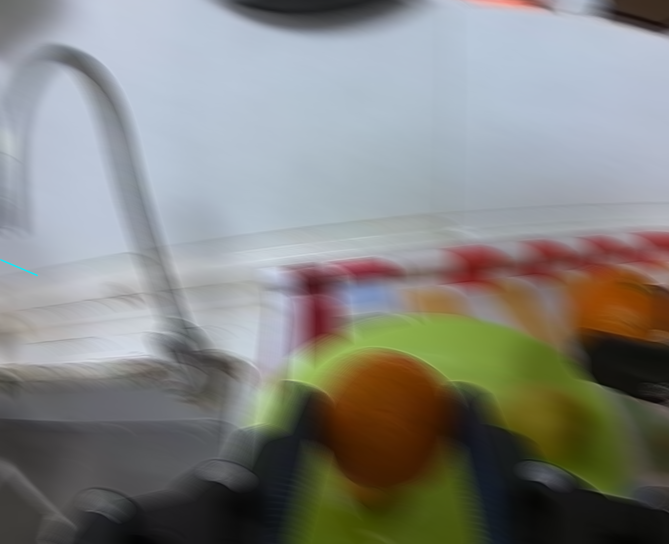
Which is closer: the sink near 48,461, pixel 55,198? sink near 48,461
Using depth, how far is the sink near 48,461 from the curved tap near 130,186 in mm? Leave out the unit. 240
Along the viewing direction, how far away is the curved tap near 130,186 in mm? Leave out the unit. 228
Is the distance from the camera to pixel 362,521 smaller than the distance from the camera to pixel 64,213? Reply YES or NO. YES
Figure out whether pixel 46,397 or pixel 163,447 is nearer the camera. pixel 163,447
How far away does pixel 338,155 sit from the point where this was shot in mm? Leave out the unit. 327
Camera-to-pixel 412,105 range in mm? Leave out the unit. 307
